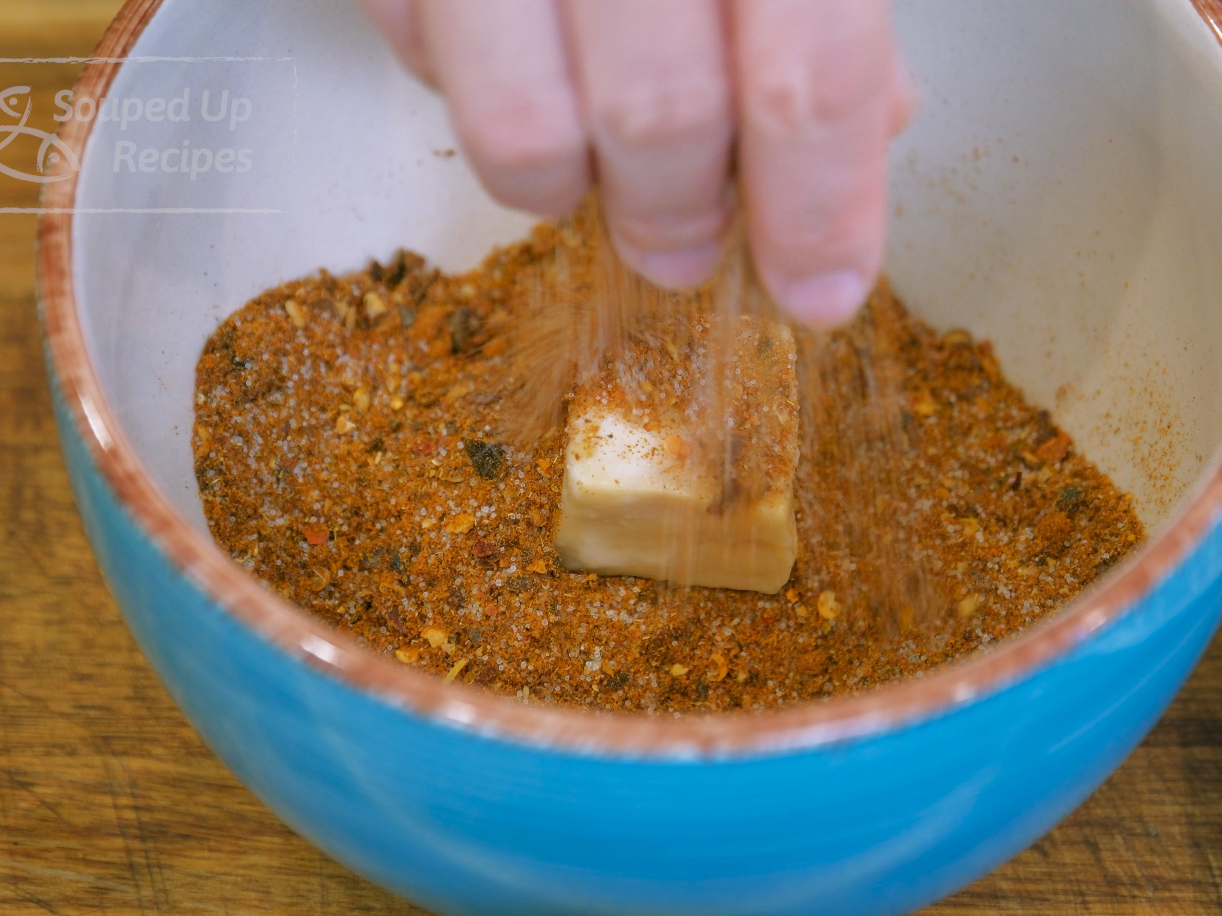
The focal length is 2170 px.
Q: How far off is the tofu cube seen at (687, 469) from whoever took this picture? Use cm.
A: roughly 25 centimeters
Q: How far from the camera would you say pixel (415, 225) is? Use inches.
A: roughly 11 inches
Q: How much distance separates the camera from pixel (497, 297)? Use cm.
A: roughly 29 centimeters
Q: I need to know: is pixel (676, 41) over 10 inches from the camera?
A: no
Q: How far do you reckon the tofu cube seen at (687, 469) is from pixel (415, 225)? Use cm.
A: roughly 6 centimeters
